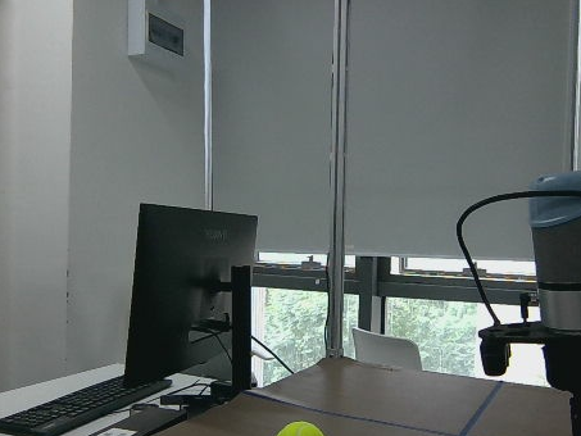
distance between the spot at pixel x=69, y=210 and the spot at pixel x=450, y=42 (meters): 1.7
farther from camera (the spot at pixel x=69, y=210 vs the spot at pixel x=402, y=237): spot at pixel x=402, y=237
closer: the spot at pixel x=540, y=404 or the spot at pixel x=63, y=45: spot at pixel x=540, y=404
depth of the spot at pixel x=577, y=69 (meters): 2.3
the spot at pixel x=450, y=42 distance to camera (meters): 2.6
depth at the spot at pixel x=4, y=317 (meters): 2.4
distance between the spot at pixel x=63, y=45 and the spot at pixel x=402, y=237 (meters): 1.6
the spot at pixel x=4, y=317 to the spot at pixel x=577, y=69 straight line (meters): 2.5
